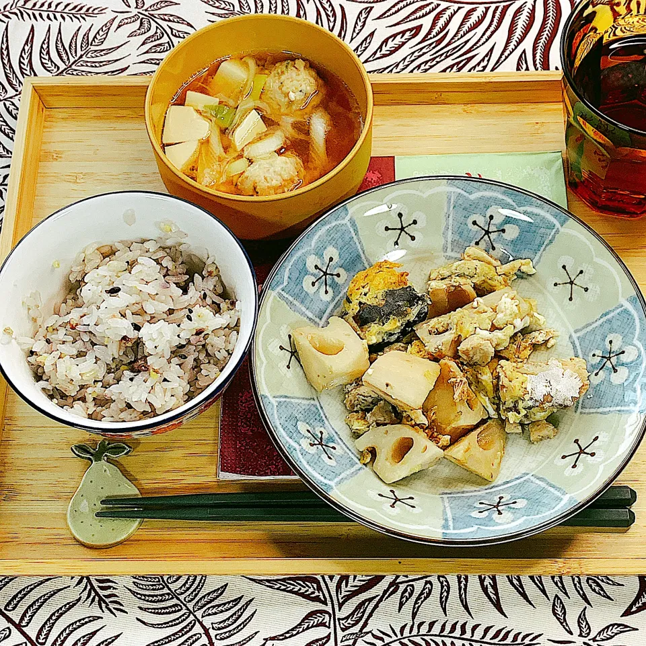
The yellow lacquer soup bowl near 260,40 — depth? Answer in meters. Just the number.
0.520
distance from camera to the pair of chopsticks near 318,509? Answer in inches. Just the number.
18.7
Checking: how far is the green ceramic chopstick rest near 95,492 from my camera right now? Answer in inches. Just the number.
19.3
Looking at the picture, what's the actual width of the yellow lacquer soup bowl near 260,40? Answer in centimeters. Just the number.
10.0
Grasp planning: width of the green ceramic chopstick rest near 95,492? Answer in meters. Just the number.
0.028
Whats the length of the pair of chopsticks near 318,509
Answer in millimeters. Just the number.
224
